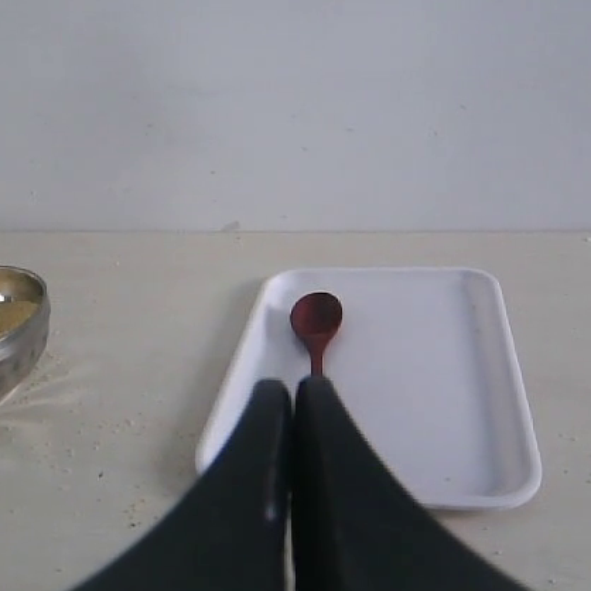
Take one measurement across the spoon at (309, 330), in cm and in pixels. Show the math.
Actual span ≈ 3.4 cm
Opposite edges: (289, 323), (331, 338)
Apparent span = √((331 - 289)² + (338 - 323)²) = 45 px
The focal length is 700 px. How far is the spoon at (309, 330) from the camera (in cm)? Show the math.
Depth = focal length · actual span / apparent span = 700 · 3.4 / 45 = 52.9 cm
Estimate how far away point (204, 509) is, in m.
0.077
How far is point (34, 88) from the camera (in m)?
0.686
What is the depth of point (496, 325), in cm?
52.1
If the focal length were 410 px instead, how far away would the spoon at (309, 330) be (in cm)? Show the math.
Depth = focal length · actual span / apparent span = 410 · 3.4 / 45 = 31.0 cm
